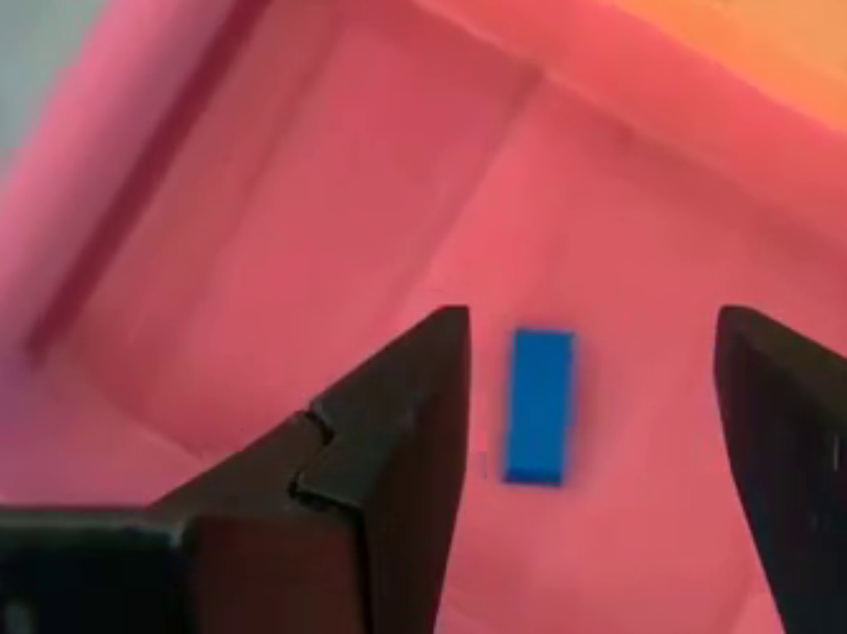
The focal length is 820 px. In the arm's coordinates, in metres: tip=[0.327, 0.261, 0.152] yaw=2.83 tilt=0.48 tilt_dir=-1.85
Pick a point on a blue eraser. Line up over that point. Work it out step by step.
Blue eraser: at (538, 407)
Going straight down, the gripper lands at: (573, 326)
Offset right in the image ≈ -0.012 m
Offset up in the image ≈ -0.026 m
Image right, in the arm's axes = (cos(yaw), sin(yaw)) = (cos(2.83), sin(2.83)) = (-0.952, 0.307)
Image up, in the arm's axes = (-sin(yaw), cos(yaw)) = (-0.307, -0.952)
Move = offset right × image right + offset up × image up = -0.012 × (-0.952, 0.307) + (-0.026) × (-0.307, -0.952) = (0.019, 0.021) m
New position = tip + move = (0.327, 0.261) + (0.019, 0.021) = (0.346, 0.282) m
Distance to move = √(0.019² + 0.021²) = 0.028 m
Lined up before the move (within 0.02 m)? 0.028 ≥ 0.02, so no
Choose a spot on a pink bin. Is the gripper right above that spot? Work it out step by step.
Pink bin: at (351, 171)
Going straight down, the gripper lands at: (573, 326)
Offset right in the image ≈ -0.074 m
Offset up in the image ≈ 0.051 m
Image right, in the arm's axes = (cos(yaw), sin(yaw)) = (cos(2.83), sin(2.83)) = (-0.952, 0.307)
Image up, in the arm's axes = (-sin(yaw), cos(yaw)) = (-0.307, -0.952)
Move = offset right × image right + offset up × image up = -0.074 × (-0.952, 0.307) + 0.051 × (-0.307, -0.952) = (0.055, -0.071) m
New position = tip + move = (0.327, 0.261) + (0.055, -0.071) = (0.382, 0.190) m
Distance to move = √(0.055² + (-0.071)²) = 0.090 m
Lined up (within 0.02 m)? 0.090 ≥ 0.02, so no
